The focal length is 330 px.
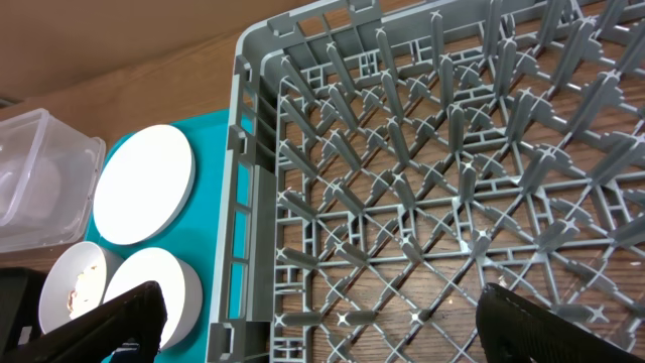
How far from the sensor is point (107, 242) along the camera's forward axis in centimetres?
48.6

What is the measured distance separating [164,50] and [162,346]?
521mm

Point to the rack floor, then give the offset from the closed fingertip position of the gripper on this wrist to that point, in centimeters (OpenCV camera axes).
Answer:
[404, 151], offset (8.6, -6.3, 23.4)

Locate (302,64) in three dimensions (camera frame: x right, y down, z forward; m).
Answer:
(-0.022, -0.156, 0.441)

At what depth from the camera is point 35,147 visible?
1.529 ft

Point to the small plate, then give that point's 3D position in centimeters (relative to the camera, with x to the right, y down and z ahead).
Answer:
(178, 286), at (-15.6, 11.9, 36.1)

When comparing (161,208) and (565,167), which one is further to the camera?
(161,208)

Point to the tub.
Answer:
(40, 192)

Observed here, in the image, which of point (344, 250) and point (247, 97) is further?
point (247, 97)

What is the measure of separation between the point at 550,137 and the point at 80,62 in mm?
809

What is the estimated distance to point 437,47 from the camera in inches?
13.98

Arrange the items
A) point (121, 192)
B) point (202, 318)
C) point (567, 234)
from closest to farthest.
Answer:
point (567, 234) → point (202, 318) → point (121, 192)

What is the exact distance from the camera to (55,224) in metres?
0.513

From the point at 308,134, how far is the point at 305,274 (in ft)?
0.531

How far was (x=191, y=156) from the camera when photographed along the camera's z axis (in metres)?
0.467

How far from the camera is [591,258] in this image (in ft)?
0.878

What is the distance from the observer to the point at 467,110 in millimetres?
336

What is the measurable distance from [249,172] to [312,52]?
0.183 metres

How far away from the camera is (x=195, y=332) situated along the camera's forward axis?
0.380 meters

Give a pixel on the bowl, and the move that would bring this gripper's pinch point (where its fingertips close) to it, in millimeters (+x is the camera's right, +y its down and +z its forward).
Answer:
[77, 287], offset (-342, 118, 362)

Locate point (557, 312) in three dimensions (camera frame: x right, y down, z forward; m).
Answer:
(0.183, 0.101, 0.248)

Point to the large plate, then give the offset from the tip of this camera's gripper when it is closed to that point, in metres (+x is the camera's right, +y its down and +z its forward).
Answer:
(141, 187), offset (-0.270, -0.024, 0.400)
